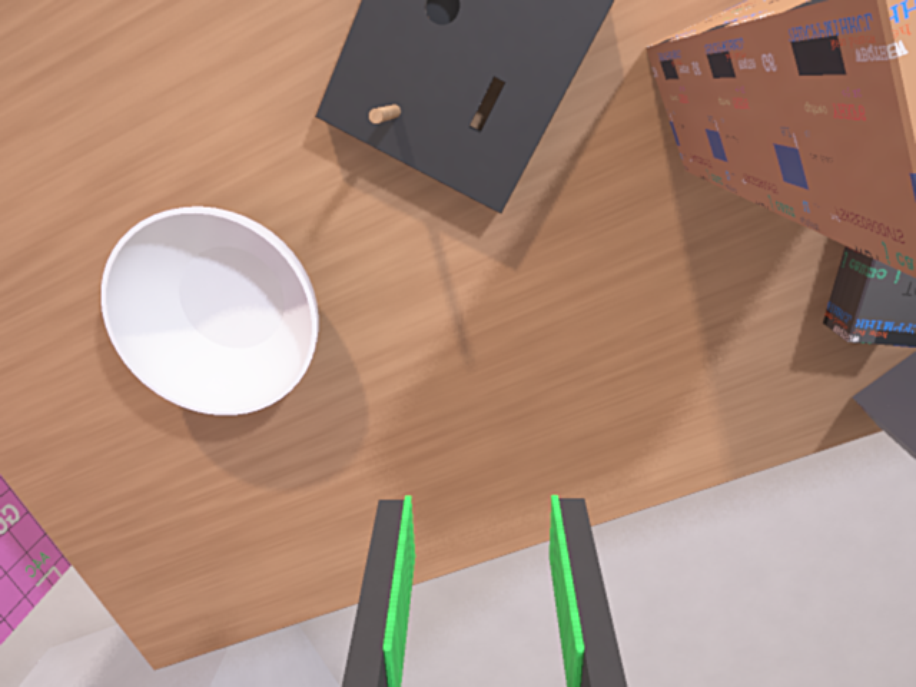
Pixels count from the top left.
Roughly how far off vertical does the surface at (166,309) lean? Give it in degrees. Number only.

56

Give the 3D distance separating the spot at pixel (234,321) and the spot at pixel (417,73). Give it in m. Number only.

0.133

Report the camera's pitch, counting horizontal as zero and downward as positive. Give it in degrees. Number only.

69

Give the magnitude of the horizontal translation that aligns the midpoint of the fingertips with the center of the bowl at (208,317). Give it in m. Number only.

0.113

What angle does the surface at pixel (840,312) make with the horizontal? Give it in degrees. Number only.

90

